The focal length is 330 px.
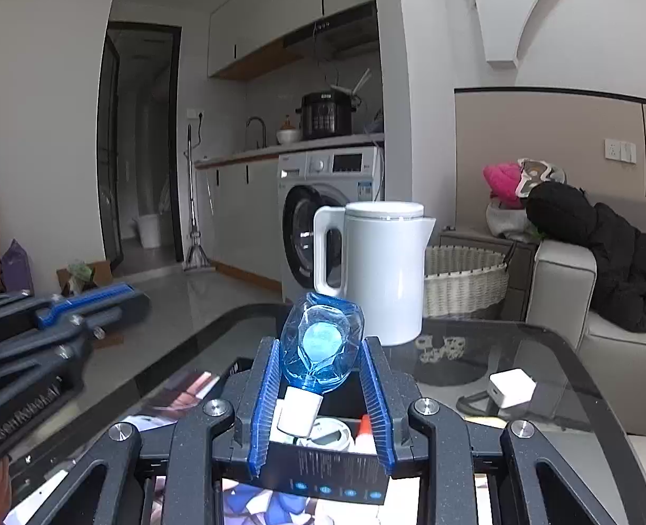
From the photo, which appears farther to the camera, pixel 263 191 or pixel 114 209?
pixel 114 209

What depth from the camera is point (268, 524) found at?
0.202 meters

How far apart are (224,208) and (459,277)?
6.014 ft

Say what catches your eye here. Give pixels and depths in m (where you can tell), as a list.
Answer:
- black box [335, 476]: 0.217 m
- small clear blue bottle [322, 347]
- white adapter [512, 386]: 0.341 m
- white kettle [378, 271]: 0.500 m
- glass table [488, 344]

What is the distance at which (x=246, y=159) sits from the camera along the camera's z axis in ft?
6.495

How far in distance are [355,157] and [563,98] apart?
1103 millimetres

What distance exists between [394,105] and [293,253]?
848 millimetres

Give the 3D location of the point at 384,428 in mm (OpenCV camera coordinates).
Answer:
(15, 41, 71)

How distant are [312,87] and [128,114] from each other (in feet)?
7.657

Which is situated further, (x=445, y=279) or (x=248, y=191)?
(x=248, y=191)

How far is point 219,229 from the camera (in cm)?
239.5

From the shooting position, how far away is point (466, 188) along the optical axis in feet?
5.085

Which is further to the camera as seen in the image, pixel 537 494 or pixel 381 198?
pixel 381 198

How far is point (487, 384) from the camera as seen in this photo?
1.269ft

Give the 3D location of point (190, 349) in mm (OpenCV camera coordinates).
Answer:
(-230, 151, 516)

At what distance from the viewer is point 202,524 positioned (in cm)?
4.1

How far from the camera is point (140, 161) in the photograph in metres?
3.435

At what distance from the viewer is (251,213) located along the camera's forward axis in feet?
6.759
